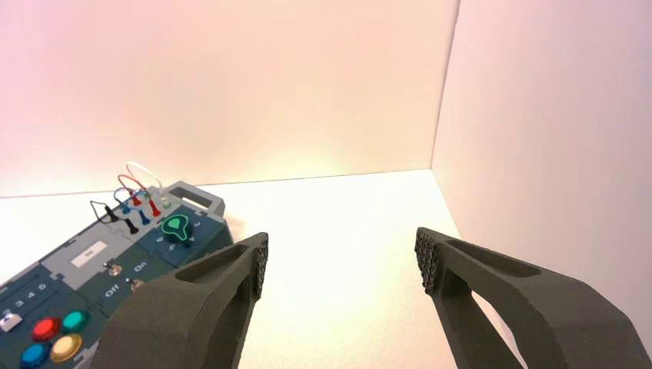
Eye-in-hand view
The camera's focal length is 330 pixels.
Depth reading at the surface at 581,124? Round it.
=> approx. 13 inches
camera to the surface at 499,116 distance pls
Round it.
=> approx. 18 inches
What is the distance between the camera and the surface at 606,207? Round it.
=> approx. 12 inches
